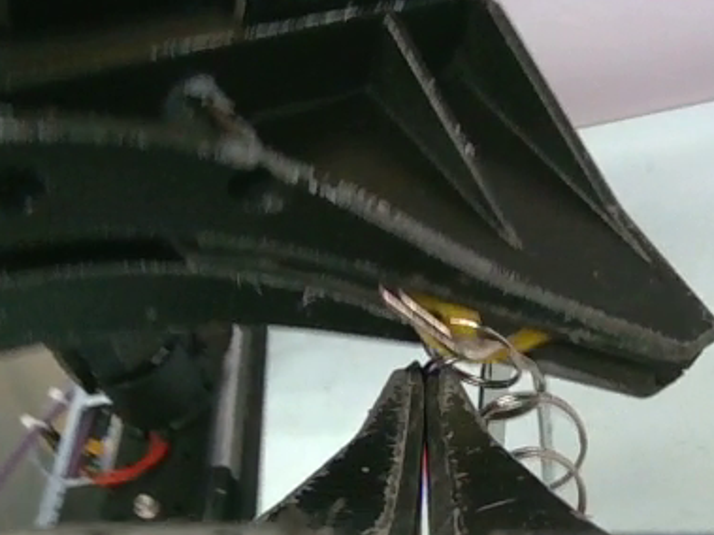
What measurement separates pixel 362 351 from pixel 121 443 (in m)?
0.180

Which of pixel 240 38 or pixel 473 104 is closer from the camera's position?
pixel 240 38

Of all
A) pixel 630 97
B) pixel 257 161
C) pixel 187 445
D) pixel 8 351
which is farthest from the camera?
pixel 630 97

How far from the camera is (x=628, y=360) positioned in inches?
5.41

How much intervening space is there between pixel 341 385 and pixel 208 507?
12.3 cm

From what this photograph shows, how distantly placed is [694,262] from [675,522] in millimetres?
210

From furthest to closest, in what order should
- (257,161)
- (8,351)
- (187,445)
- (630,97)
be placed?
(630,97), (187,445), (8,351), (257,161)

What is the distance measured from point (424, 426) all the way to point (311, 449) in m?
0.446

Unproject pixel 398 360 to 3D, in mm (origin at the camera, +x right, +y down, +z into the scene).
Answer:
(31, 67, 582)

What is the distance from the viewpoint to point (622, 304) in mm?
132

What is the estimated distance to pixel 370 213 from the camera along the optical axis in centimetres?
12.4

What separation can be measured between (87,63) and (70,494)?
506mm

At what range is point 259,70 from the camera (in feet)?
0.440

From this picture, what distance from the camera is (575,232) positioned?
0.460 feet

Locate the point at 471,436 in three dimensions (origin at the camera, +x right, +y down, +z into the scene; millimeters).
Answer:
(15, 22, 105)

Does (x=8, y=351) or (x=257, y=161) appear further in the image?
(x=8, y=351)

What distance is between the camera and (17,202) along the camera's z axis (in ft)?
0.382

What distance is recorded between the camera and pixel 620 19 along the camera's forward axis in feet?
2.398

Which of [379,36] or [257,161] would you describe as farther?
[379,36]

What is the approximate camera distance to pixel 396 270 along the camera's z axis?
0.426ft

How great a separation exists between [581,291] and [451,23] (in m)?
0.058

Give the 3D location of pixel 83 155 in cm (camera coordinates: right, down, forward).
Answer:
(-3.6, -1.5, 11.2)

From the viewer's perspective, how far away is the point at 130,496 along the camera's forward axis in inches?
21.40
